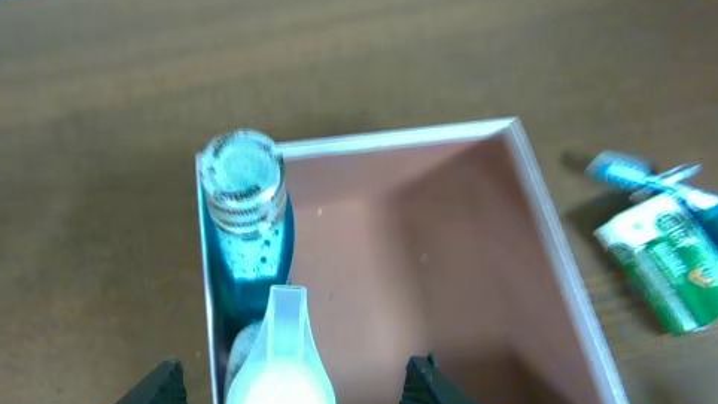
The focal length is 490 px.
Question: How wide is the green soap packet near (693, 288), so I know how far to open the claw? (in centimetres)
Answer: 5.9 centimetres

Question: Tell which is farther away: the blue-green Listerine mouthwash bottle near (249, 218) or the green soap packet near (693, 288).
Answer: the green soap packet

